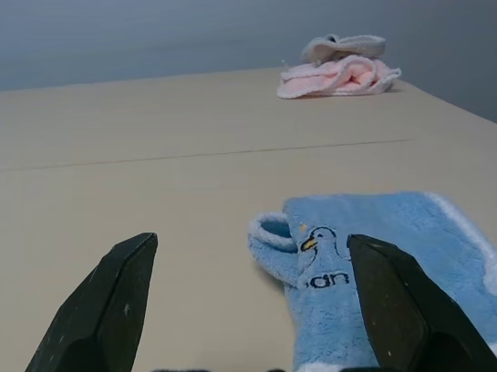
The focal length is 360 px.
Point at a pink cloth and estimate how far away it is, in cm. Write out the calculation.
Position in the image: (355, 75)
Endpoints: (281, 78), (400, 73)
Apparent span = √((400 − 281)² + (78 − 73)²) = 119 px
True span ≈ 20.5 cm
Depth = focal length × true span ÷ apparent span = 360 × 20.5 ÷ 119 = 62.0 cm
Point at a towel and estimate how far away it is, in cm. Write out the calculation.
Position in the image: (330, 47)
Endpoints: (301, 53), (385, 41)
Apparent span = √((385 − 301)² + (53 − 41)²) = 85 px
True span ≈ 14.7 cm
Depth = focal length × true span ÷ apparent span = 360 × 14.7 ÷ 85 = 62.3 cm
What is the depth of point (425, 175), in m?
0.346
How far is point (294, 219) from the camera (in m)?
0.220
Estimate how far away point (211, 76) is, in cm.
92.5
